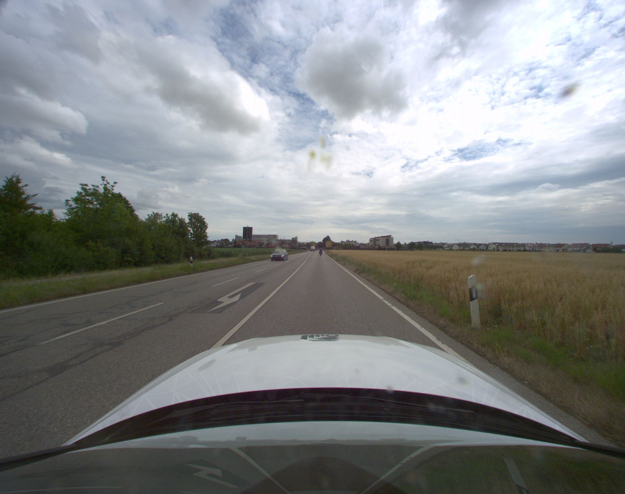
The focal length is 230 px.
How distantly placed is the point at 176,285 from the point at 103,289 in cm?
248

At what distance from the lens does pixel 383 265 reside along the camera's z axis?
50.6 feet

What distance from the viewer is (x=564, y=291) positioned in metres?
4.57

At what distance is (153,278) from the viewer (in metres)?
11.9

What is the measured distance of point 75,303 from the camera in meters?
6.90

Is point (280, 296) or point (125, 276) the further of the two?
point (125, 276)

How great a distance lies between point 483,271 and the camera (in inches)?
291

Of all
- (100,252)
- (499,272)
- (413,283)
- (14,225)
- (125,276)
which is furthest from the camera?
(100,252)

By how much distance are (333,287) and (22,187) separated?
20223 millimetres

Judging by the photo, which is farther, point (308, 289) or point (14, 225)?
point (14, 225)

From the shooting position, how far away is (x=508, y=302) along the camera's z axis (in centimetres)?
533

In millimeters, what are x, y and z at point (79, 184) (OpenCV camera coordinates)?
(-18182, -4595, 17915)

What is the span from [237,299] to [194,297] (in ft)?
5.07

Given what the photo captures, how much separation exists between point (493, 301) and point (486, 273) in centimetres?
183

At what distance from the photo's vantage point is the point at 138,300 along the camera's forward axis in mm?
7234

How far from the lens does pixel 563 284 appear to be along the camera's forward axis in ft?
16.6

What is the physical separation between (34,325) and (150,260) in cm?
1919

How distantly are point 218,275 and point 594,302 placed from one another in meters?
15.1

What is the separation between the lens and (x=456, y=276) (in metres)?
7.72

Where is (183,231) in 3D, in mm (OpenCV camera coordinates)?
(-16614, -1723, 29033)

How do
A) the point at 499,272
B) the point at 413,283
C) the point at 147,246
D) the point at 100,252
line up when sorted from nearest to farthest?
the point at 499,272, the point at 413,283, the point at 100,252, the point at 147,246

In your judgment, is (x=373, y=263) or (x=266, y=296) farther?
(x=373, y=263)

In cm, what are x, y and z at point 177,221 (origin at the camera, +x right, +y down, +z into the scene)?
(-1739, -292, 2916)
